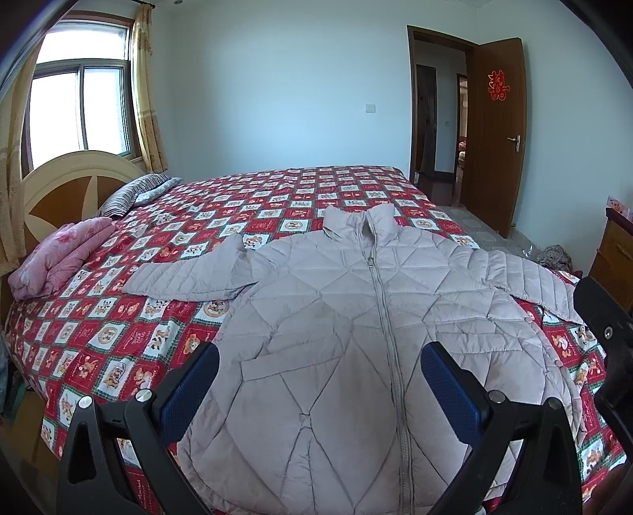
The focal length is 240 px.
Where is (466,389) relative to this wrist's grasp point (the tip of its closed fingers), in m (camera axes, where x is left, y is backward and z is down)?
(-0.051, 0.065, 0.005)

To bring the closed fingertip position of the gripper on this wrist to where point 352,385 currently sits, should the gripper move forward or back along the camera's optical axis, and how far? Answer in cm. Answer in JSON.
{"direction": "forward", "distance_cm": 12.8}

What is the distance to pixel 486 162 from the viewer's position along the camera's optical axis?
6.103ft

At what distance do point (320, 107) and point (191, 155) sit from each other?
1384mm

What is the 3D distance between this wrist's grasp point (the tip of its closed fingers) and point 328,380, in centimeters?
16.3

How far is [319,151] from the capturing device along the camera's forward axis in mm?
2134

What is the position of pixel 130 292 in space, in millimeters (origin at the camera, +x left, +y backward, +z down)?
(451, -451, 48)

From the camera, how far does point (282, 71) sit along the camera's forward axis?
166.7 cm

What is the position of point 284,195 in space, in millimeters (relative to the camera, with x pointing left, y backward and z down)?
(141, -945, -310)

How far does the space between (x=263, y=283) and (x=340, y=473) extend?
32.8 cm

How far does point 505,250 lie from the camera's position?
1.582 metres

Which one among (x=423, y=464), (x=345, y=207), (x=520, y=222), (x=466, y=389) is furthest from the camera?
(x=520, y=222)

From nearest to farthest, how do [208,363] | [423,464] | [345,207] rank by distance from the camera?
[208,363], [423,464], [345,207]

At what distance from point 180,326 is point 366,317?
316 mm

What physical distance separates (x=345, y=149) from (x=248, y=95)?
109.6 centimetres

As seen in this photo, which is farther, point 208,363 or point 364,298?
point 364,298

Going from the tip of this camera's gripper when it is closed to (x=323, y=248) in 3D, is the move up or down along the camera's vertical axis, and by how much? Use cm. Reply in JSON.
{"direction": "up", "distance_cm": 8.7}

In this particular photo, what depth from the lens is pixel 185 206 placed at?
3.210ft

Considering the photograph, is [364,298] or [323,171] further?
[323,171]

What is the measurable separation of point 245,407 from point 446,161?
447.3cm

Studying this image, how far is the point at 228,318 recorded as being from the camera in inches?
14.40

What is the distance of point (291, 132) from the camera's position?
6.646ft

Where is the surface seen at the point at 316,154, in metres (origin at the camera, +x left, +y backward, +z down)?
(0.030, -2.155, -1.137)

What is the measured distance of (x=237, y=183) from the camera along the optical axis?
125.0cm

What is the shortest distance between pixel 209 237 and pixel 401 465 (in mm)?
717

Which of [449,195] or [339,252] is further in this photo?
[449,195]

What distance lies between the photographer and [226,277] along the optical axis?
1.384 ft
